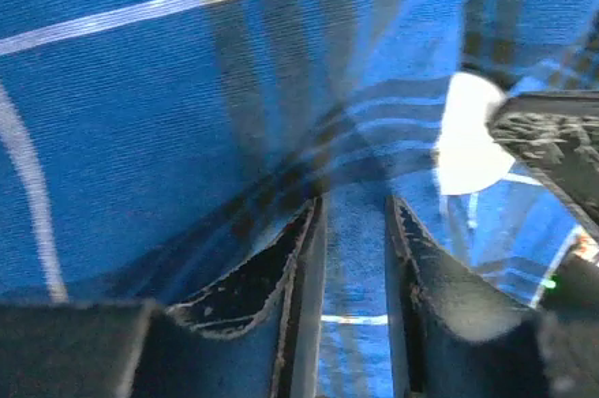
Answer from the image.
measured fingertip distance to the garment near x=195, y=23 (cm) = 7.8
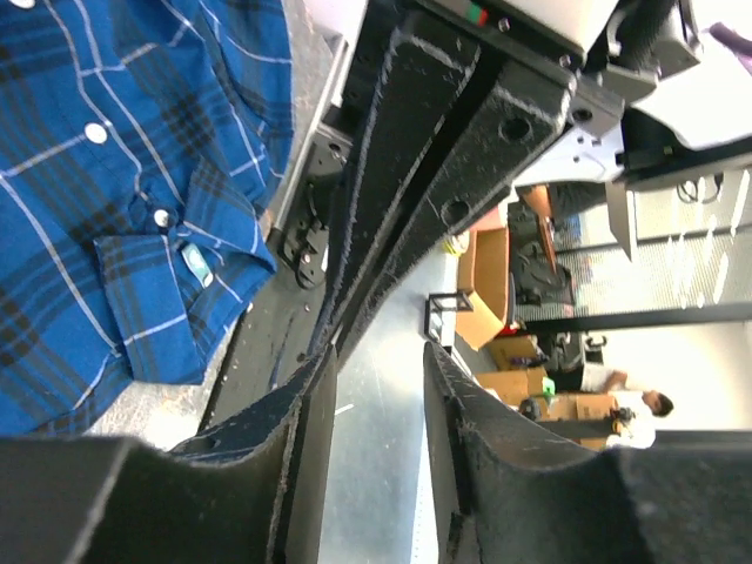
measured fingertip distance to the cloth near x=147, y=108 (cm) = 30.6
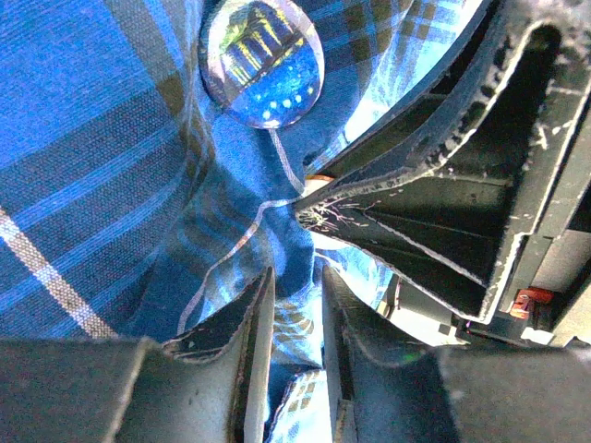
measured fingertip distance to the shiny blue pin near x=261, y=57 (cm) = 8.0
